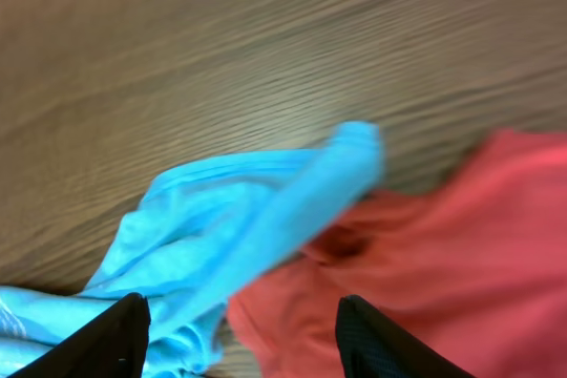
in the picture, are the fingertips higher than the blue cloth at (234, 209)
No.
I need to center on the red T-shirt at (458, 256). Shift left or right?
Looks like right.
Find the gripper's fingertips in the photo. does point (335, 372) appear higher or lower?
In the photo, point (335, 372) appears lower than the gripper's fingertips.
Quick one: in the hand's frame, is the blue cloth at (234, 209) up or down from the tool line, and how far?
Move 51 millimeters down.
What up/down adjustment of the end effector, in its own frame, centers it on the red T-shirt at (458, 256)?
Move the gripper 67 millimeters down.
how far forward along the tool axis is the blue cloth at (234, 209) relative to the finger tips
Roughly 156 millimeters.
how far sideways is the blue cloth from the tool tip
Approximately 6 millimeters left.
